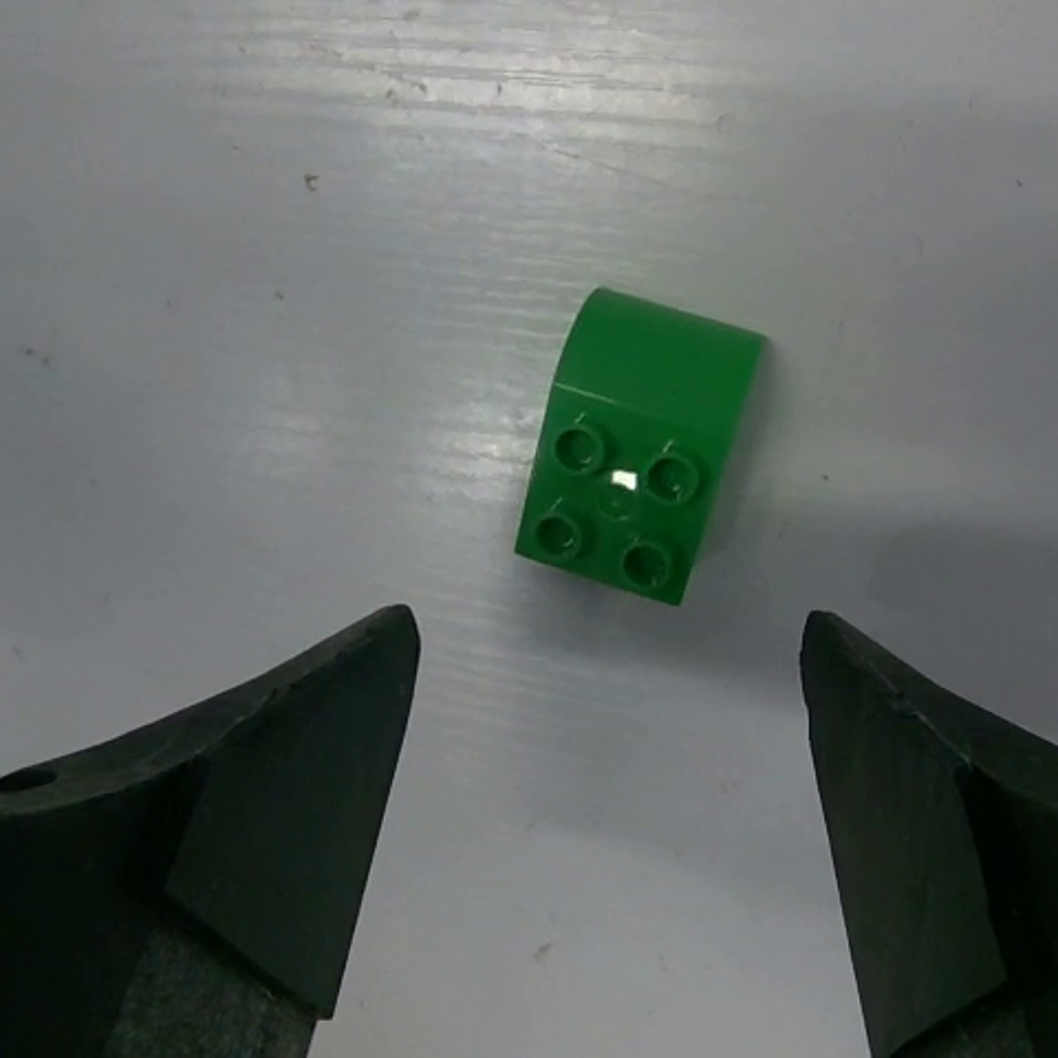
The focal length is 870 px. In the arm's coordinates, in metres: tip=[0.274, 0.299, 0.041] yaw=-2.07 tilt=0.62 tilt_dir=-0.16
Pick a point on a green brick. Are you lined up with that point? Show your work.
Green brick: at (635, 477)
Spot straight below the gripper: (641, 580)
Error right in the image ≈ 0.004 m
Error up in the image ≈ 0.026 m
Image right, in the arm's axes = (cos(yaw), sin(yaw)) = (cos(-2.07), sin(-2.07)) = (-0.479, -0.878)
Image up, in the arm's axes = (-sin(yaw), cos(yaw)) = (0.878, -0.479)
Move = error right × image right + error up × image up = 0.004 × (-0.479, -0.878) + 0.026 × (0.878, -0.479) = (0.021, -0.016) m
Target = tip + move = (0.274, 0.299) + (0.021, -0.016) = (0.295, 0.283) m
Distance to move = √(0.021² + (-0.016)²) = 0.026 m
Lined up (within 0.02 m)? 0.026 ≥ 0.02, so no
